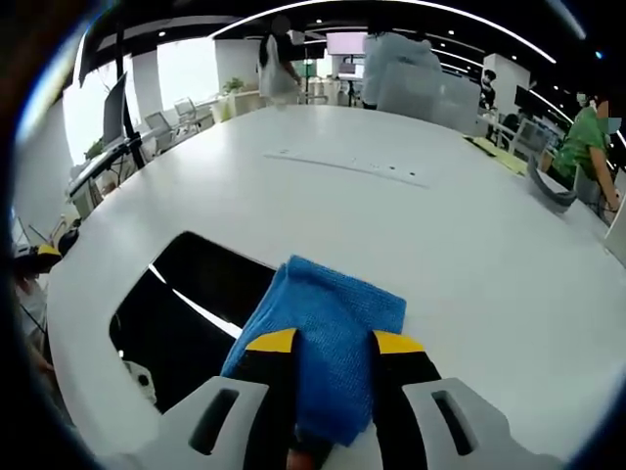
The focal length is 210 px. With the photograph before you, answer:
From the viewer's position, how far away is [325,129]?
0.469 metres

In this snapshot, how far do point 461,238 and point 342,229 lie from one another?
0.450 feet

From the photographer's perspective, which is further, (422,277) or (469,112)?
(469,112)

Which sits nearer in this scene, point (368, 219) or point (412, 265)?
point (412, 265)

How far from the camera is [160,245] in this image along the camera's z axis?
0.193m

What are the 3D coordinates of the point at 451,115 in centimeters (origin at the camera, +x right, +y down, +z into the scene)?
(53.8, -53.4, 63.6)

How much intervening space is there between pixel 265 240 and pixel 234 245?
0.033m

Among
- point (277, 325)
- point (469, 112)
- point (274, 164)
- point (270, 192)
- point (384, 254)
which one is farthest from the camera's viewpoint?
point (469, 112)

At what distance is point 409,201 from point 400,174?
0.074m

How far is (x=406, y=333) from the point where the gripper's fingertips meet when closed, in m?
0.049

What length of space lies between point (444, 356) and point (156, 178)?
565mm

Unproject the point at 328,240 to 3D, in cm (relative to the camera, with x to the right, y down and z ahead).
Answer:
(0.3, 0.0, 19.6)

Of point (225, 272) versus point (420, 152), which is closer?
point (225, 272)

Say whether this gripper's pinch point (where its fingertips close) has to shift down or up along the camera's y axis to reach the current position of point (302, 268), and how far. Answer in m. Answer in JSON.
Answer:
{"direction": "up", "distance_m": 0.037}

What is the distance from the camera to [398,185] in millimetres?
270

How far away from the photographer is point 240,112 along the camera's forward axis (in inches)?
113.57

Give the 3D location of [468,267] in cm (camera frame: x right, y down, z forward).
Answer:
(14.2, 2.8, 16.9)

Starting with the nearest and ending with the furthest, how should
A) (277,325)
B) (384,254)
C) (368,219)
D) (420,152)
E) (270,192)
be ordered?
(277,325) < (384,254) < (368,219) < (270,192) < (420,152)

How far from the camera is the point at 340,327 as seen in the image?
0.365 ft

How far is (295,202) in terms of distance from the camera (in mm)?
242

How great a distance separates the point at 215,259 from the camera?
17.3cm

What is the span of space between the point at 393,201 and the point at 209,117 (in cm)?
450.2

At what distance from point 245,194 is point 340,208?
0.130 m

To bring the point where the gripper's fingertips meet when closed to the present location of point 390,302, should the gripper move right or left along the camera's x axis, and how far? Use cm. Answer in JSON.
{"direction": "right", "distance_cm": 3.0}

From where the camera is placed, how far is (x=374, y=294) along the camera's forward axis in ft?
0.403

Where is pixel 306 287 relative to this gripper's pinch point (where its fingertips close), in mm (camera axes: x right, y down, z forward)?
(-23, -25, 3)

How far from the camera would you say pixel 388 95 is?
72.3 cm
